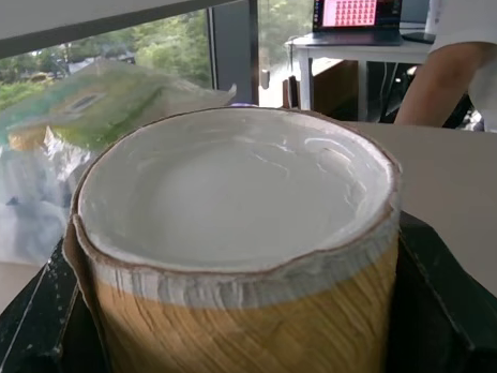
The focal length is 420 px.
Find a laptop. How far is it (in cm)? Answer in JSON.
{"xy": [359, 3], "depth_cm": 130.7}
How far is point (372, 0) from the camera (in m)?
1.292
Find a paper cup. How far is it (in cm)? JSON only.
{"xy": [238, 228], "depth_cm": 6.8}
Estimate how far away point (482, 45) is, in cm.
76.1
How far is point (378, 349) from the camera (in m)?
0.067
